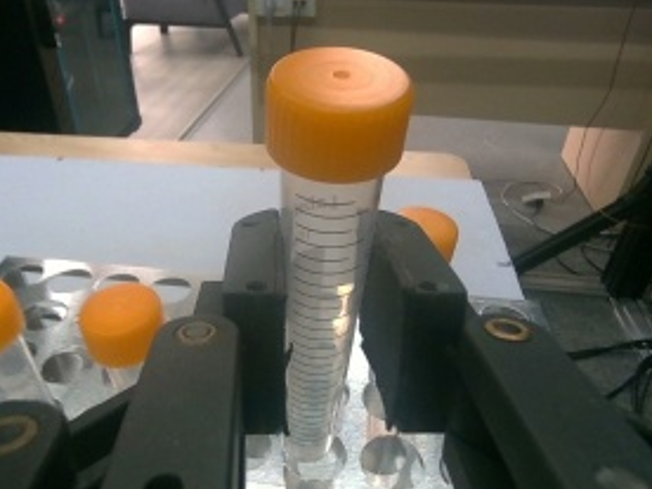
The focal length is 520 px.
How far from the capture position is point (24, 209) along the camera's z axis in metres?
0.41

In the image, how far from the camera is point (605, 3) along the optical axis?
53.40 inches

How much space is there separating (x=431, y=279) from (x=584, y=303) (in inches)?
62.30

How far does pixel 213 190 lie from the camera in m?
0.44

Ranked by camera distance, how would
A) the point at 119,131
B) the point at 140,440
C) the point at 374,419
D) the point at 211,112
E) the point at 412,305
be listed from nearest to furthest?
the point at 140,440 → the point at 412,305 → the point at 374,419 → the point at 119,131 → the point at 211,112

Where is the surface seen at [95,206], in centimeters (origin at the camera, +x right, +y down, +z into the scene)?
(-19.2, -3.1, 41.4)

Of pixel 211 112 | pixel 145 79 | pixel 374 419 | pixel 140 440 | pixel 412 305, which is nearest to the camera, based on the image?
pixel 140 440

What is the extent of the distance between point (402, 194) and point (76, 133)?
153.0 cm

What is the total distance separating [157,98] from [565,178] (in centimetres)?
200.5

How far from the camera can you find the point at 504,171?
2064 mm

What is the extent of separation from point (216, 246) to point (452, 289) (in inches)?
12.30

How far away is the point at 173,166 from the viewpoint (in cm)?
47.6

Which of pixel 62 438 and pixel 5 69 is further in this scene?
pixel 5 69

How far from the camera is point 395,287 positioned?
3.17 inches

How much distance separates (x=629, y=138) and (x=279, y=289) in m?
1.80

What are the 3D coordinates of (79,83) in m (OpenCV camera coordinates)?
(-0.817, -0.531, 1.645)

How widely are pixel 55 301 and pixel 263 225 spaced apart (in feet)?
0.51

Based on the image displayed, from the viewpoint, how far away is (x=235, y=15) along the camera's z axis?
3421 millimetres

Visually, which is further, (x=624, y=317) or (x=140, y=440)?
(x=624, y=317)

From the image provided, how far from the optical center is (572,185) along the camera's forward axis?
2.02 m

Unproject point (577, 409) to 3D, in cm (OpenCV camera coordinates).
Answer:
(2.8, 1.9, 5.9)

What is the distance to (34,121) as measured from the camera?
1475 millimetres

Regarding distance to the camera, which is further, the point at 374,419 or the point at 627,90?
the point at 627,90
